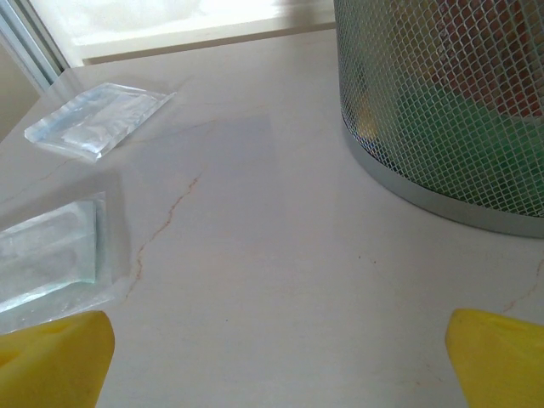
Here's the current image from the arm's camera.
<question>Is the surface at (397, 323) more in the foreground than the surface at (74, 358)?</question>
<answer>no</answer>
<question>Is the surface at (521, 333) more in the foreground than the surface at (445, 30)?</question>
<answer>yes</answer>
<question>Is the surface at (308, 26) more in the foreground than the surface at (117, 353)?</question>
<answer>no</answer>
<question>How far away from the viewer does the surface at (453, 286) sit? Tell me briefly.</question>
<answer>Roughly 158mm.</answer>
